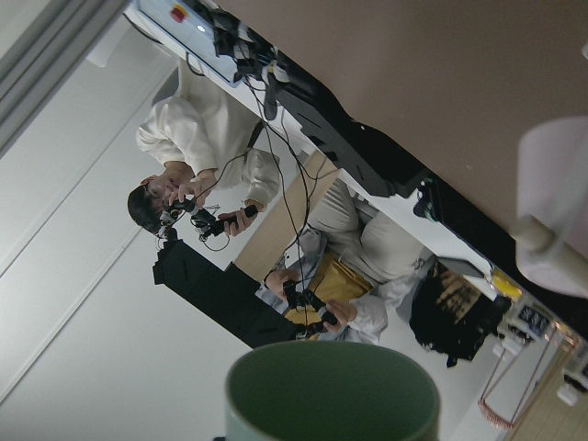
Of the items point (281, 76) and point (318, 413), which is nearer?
point (318, 413)

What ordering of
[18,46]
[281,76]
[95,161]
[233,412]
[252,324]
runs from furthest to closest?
[95,161]
[252,324]
[281,76]
[18,46]
[233,412]

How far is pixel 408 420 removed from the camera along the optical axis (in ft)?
0.498

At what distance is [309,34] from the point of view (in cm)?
51.0

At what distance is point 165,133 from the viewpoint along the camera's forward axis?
1.526 meters

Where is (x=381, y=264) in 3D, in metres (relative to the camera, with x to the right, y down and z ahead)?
(0.329, 0.155, 1.611)

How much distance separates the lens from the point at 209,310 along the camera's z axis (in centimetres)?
115.8

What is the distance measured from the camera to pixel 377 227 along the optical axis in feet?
5.238

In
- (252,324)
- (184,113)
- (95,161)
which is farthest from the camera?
(95,161)

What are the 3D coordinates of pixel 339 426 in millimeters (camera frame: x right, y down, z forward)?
(17, 78, 164)

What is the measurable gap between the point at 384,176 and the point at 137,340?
2.263 meters

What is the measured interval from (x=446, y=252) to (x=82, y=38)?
40.84 inches

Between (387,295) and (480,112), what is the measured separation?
4.088 feet

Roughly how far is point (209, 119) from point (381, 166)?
110.1 cm

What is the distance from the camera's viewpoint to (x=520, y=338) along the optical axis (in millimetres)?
743

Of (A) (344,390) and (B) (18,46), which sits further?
(B) (18,46)

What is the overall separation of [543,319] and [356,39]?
1.836 feet

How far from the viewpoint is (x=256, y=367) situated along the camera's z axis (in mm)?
163

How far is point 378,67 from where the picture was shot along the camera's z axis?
0.479m

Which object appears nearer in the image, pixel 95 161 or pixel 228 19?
pixel 228 19

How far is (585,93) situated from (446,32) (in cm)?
12.1

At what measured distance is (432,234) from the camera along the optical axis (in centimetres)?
117.4

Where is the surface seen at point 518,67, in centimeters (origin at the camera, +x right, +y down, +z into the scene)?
(18.5, -12.9, 35.2)
